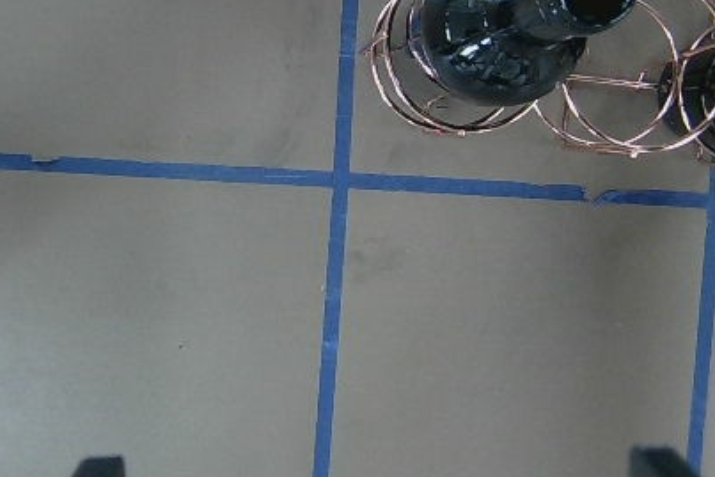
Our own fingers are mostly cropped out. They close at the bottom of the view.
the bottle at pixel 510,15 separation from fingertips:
0.20 m
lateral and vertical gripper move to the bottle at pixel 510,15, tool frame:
right 0.06 m, up 0.10 m
